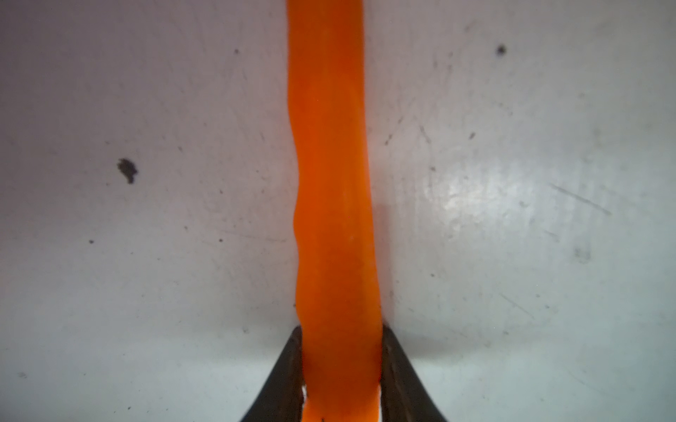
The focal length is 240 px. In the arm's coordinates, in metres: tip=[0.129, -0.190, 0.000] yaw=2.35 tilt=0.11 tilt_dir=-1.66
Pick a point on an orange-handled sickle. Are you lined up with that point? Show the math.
Orange-handled sickle: at (350, 378)
Where the gripper would land: (338, 341)
Error right in the picture: about 0.005 m
Error up in the picture: about 0.002 m
Picture right, in the arm's axes = (cos(yaw), sin(yaw)) = (cos(2.35), sin(2.35)) = (-0.703, 0.711)
Picture up, in the arm's axes = (-sin(yaw), cos(yaw)) = (-0.711, -0.703)
Move = error right * picture right + error up * picture up = 0.005 * (-0.703, 0.711) + 0.002 * (-0.711, -0.703) = (-0.005, 0.002) m
Goal = tip + move = (0.129, -0.190) + (-0.005, 0.002) = (0.124, -0.188) m
Length of the move = sqrt((-0.005)^2 + 0.002^2) = 0.005 m
Lined up (within 0.02 m)? 0.005 < 0.02, so yes
